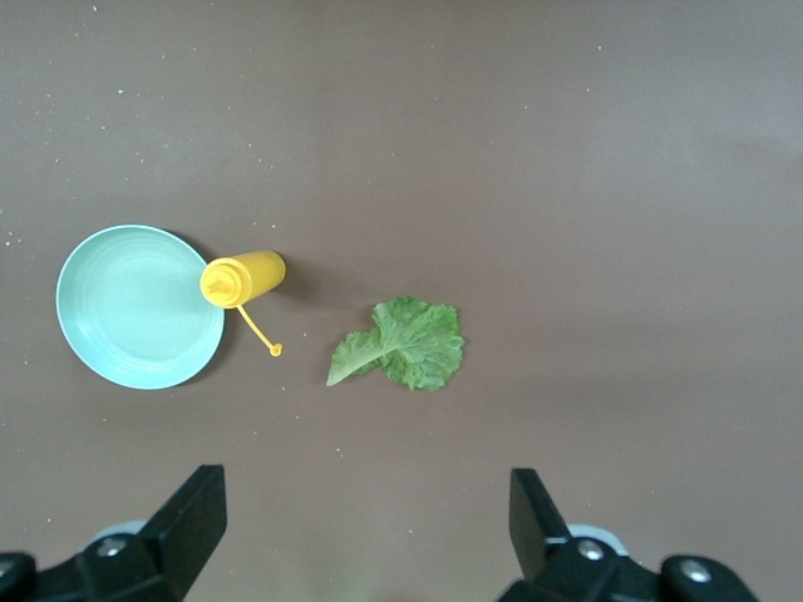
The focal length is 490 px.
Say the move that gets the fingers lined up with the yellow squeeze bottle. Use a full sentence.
Lining up the fingers on the yellow squeeze bottle means moving them 14.1 cm left and 4.7 cm up.
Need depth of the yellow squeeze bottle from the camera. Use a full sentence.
Seen from the camera, the yellow squeeze bottle lies at a depth of 43.6 cm.
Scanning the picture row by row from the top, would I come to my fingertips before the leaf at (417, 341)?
No.
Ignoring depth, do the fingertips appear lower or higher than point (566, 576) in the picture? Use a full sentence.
The fingertips are higher in the picture.
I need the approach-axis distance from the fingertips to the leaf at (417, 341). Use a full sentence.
The forward offset of the leaf at (417, 341) from the gripper's fingertips along the gripper's pointing direction is 41.9 cm.
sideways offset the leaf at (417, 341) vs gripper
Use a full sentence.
Compared with the fingertips, the leaf at (417, 341) sits off to the side by 2.9 cm right.
